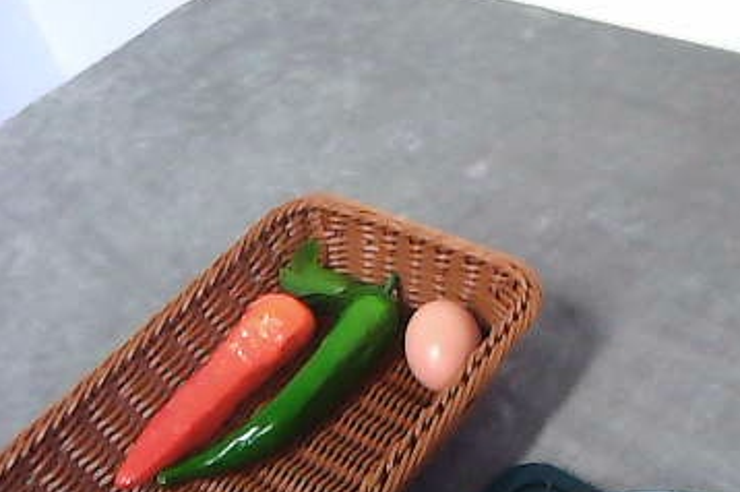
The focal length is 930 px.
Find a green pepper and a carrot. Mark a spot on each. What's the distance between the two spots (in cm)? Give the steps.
Green pepper: pixel (364, 331), depth ≈ 52.5 cm
Carrot: pixel (278, 323), depth ≈ 52.7 cm
Gap in the image plane ≈ 5.0 cm
Depth gap = 52.7 - 52.5 = 0.2 cm
Straight-line distance = √(gap in the image plane² + depth gap²) = √(5.0² + 0.2²) = 5.0 cm
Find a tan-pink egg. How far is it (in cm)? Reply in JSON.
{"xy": [443, 333], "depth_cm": 50.1}
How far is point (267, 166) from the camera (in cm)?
72.4
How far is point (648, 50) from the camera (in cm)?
75.0
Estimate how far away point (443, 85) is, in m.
0.76
